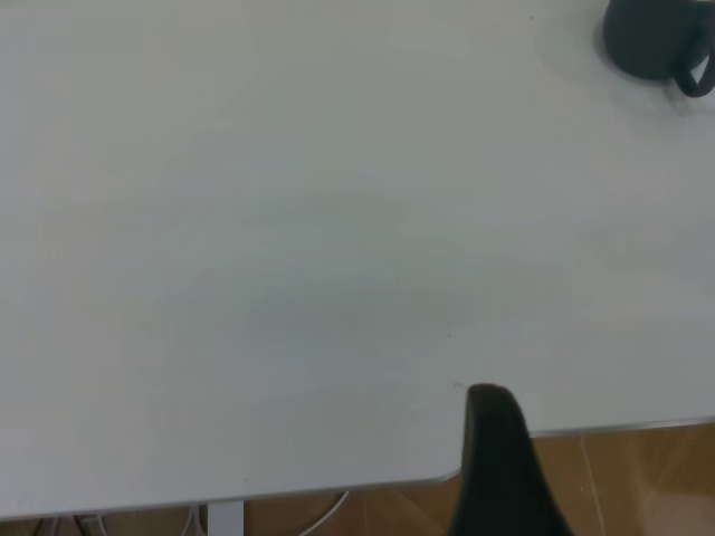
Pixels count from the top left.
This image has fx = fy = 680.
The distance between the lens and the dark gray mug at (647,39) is 52.0 centimetres.
